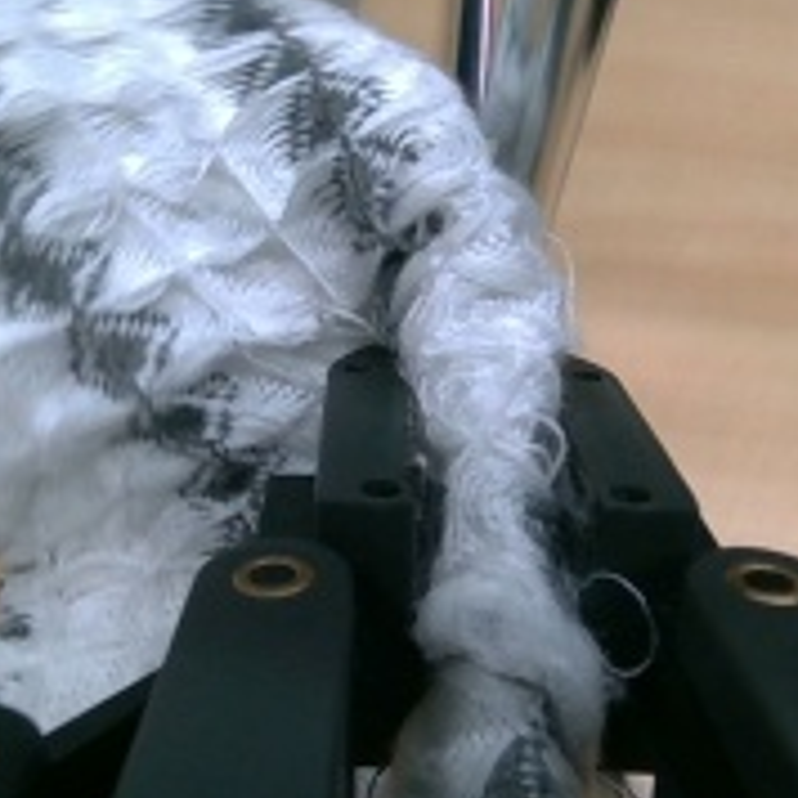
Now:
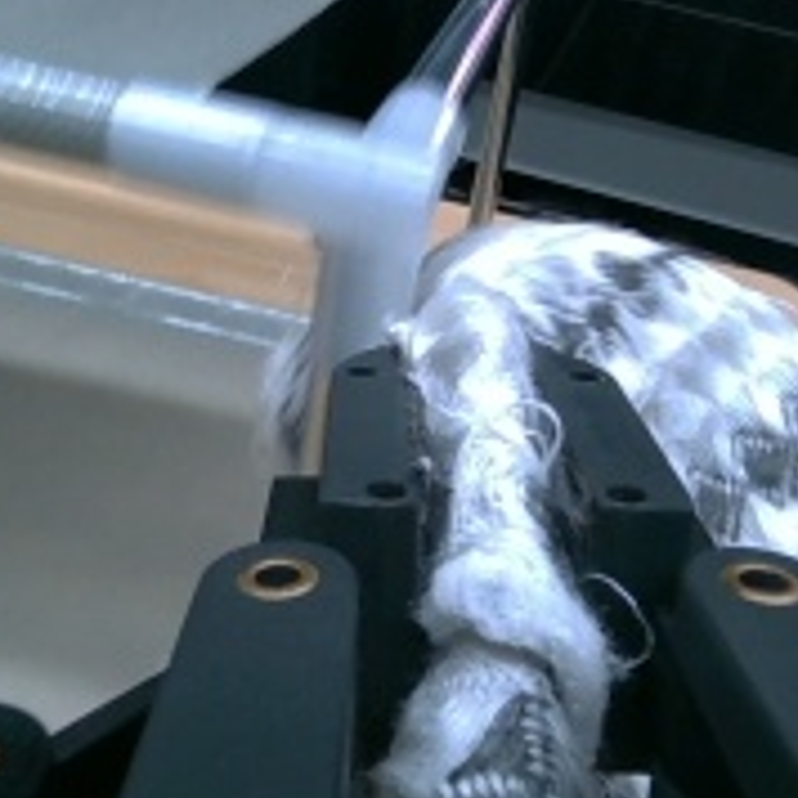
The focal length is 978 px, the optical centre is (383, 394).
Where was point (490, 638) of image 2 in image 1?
moved
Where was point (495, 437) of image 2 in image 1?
moved
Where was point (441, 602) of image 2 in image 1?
moved
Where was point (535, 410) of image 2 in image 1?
moved
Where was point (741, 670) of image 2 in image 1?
on the gripper
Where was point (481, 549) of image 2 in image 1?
moved
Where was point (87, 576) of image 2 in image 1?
out of view
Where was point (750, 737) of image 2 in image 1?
on the gripper
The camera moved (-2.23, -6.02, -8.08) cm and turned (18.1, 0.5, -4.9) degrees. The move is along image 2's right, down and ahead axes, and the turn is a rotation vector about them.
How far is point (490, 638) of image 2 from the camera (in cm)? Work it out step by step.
In image 1: it moved, so can't triangulate
Estimated depth ≈ 7.9 cm
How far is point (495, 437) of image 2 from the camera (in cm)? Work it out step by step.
In image 1: it moved, so can't triangulate
Estimated depth ≈ 9.4 cm
